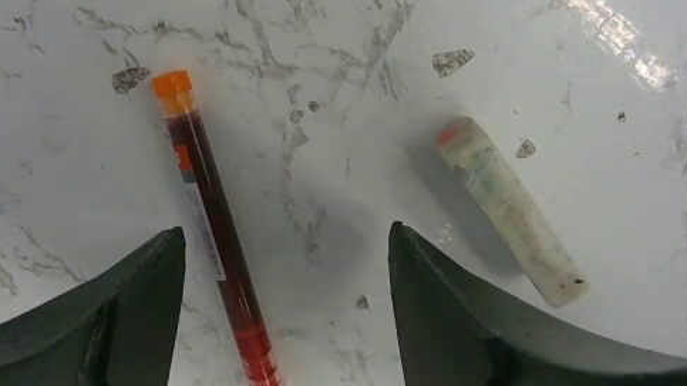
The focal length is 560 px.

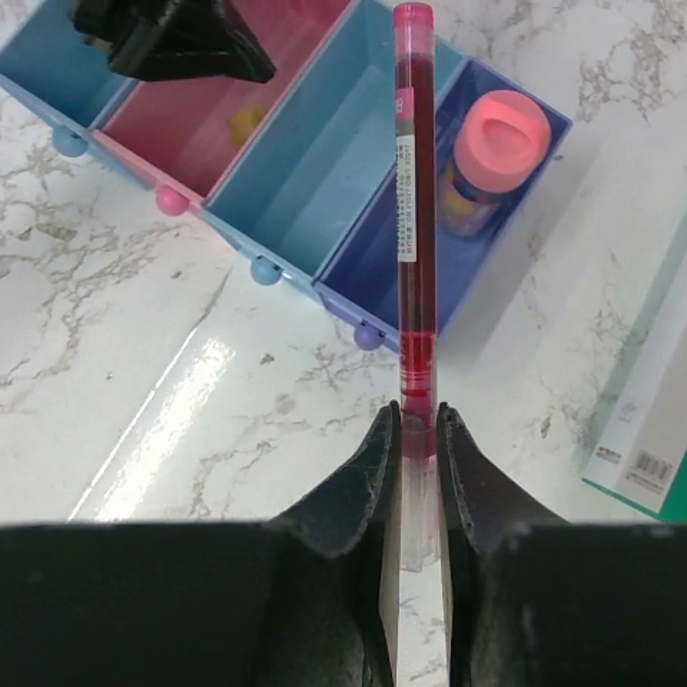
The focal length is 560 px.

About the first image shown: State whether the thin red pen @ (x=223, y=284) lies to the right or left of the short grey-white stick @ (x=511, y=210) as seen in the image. left
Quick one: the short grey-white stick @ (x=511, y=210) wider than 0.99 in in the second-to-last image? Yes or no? no
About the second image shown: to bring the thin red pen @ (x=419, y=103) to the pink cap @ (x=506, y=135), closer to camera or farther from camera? farther
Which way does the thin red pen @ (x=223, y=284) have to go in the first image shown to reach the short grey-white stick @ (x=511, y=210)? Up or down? up
